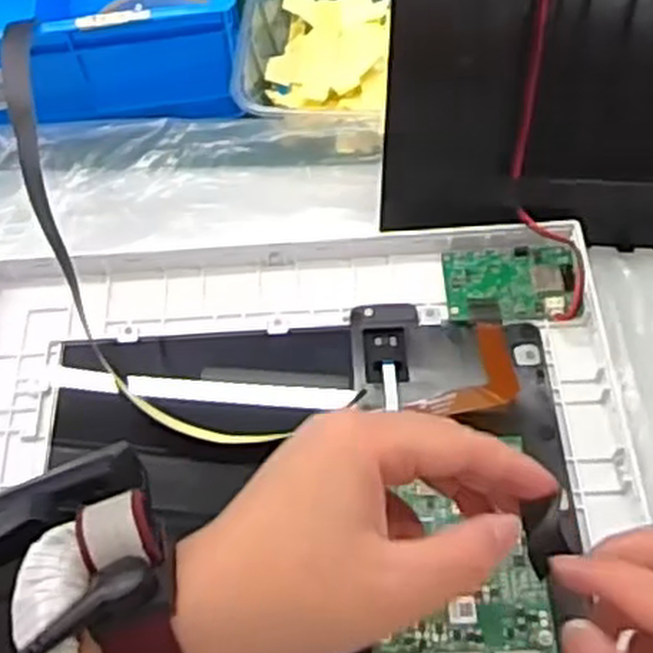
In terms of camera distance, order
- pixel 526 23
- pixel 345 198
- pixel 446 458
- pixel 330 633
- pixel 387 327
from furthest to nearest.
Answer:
pixel 345 198, pixel 387 327, pixel 526 23, pixel 446 458, pixel 330 633

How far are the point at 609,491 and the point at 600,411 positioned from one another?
0.122 feet

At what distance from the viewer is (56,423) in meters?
0.421

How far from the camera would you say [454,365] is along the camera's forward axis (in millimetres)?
421

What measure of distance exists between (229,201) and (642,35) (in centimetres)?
22.1

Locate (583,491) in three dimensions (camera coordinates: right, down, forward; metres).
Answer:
(0.110, 0.071, 0.391)

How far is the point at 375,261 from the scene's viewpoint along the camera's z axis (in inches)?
17.96

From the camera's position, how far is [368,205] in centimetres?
47.3

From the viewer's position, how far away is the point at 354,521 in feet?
0.797

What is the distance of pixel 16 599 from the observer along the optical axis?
235 mm

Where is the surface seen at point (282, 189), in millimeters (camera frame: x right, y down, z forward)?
(-24, -76, 488)

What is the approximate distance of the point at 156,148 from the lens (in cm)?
47.6

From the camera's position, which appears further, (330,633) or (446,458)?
(446,458)

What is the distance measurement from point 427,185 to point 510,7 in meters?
0.093

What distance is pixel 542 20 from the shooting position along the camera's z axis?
1.270 feet

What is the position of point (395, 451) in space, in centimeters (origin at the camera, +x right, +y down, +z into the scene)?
(1.9, 3.5, 25.3)

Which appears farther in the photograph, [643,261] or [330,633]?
[643,261]

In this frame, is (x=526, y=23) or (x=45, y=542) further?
(x=526, y=23)

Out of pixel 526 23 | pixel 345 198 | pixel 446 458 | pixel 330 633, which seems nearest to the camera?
pixel 330 633

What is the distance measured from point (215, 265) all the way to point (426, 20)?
16.2 cm

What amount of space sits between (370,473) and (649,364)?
0.226 meters

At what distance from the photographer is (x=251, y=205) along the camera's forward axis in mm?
482

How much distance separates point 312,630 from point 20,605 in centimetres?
7.8
